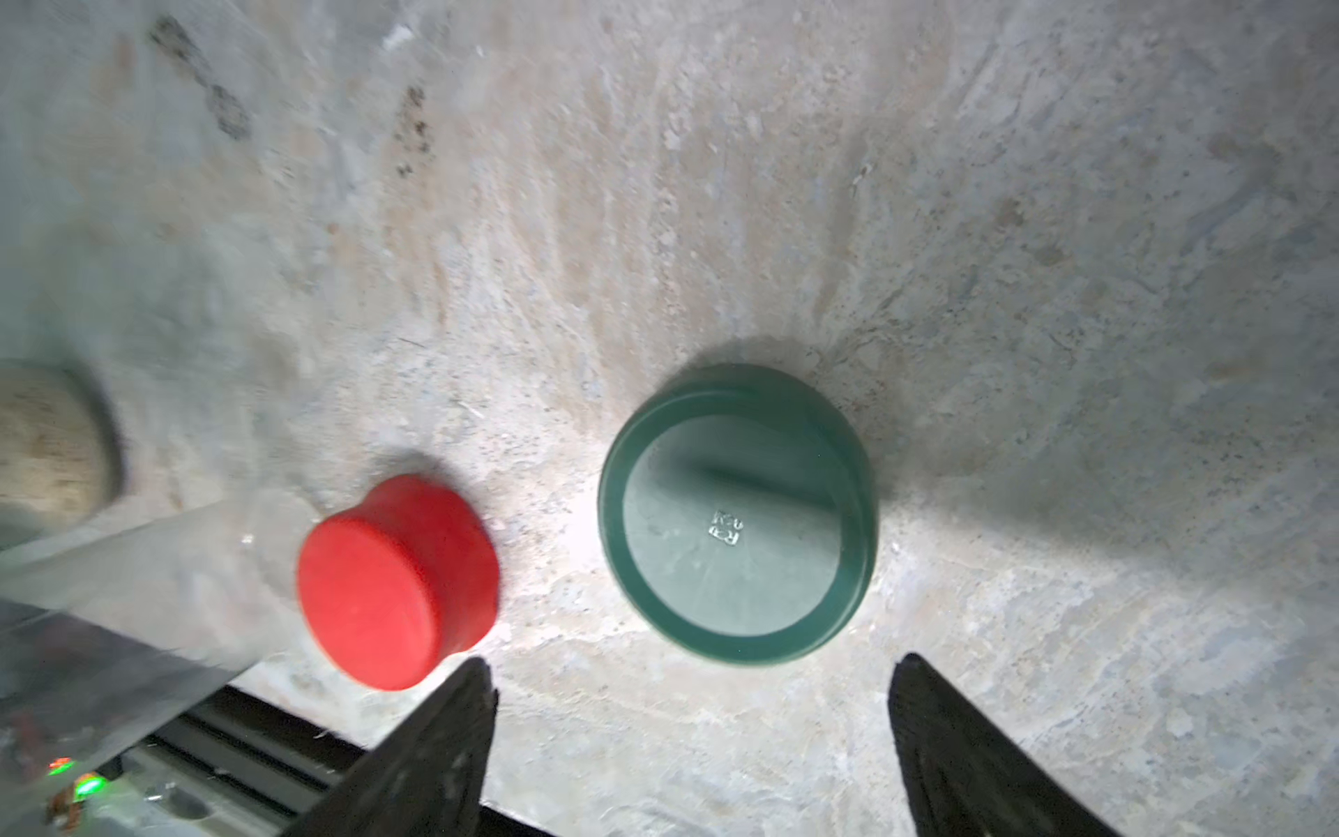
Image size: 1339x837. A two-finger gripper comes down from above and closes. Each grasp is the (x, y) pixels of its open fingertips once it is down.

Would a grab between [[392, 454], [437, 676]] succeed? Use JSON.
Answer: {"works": true}

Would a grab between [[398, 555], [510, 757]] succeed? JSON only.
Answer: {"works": false, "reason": "finger_hits_object"}

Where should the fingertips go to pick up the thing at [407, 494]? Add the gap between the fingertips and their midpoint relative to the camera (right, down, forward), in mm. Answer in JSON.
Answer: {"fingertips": [[357, 468], [480, 672]], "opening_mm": 90, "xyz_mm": [-104, 58, 186]}

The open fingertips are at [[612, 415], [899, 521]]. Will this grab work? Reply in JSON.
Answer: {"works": true}

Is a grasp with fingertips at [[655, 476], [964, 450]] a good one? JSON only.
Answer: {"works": false, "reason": "finger_hits_object"}

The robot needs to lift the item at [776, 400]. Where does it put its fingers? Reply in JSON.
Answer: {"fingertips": [[607, 439], [877, 573]]}

